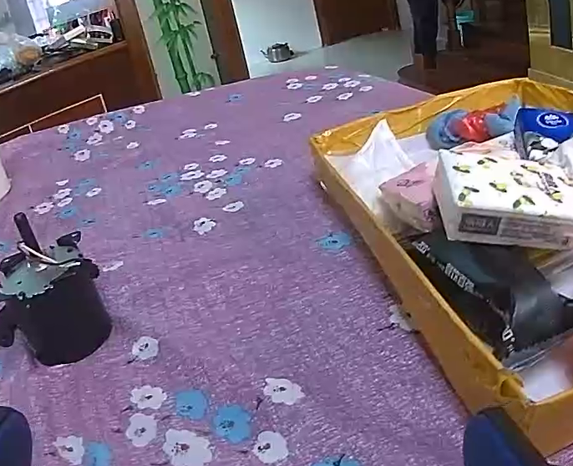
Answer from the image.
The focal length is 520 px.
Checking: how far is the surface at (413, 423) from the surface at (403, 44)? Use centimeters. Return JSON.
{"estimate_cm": 466.8}
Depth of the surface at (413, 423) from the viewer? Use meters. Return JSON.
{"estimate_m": 0.209}
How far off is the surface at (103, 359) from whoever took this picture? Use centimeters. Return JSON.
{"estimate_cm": 28.6}
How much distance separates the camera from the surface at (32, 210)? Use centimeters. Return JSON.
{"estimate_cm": 53.1}
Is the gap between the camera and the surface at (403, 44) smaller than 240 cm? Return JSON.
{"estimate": false}
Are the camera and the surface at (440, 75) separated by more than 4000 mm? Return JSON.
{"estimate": false}
